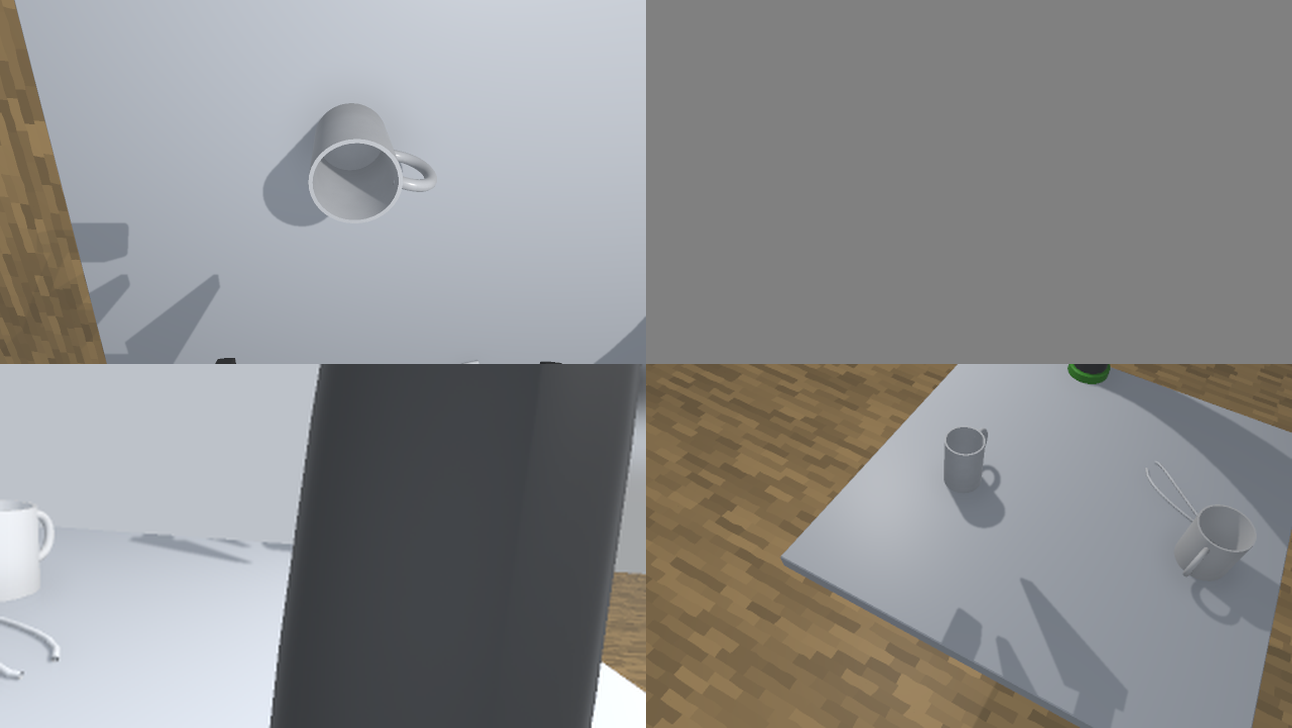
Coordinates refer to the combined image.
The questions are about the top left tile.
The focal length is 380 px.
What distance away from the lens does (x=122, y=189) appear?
38.8 cm

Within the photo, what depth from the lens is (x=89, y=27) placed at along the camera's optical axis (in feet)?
1.045

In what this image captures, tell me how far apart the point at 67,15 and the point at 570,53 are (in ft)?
1.392

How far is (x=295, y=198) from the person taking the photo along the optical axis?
387 millimetres

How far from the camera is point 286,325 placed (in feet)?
1.537

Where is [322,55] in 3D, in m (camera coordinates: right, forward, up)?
(0.000, 0.324, 0.108)

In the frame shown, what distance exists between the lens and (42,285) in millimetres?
1648

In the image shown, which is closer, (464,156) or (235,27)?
(235,27)

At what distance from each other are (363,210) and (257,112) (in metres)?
0.136

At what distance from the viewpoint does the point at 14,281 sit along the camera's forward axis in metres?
1.645

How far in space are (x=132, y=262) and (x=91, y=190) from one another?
95 mm

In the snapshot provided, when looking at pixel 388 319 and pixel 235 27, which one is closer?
pixel 235 27

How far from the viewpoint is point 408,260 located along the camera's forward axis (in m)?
0.419

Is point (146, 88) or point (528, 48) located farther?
point (146, 88)

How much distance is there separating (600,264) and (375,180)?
0.288 meters

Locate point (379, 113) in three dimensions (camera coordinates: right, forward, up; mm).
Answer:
(52, 345, 63)

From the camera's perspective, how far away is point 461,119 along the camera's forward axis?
345mm
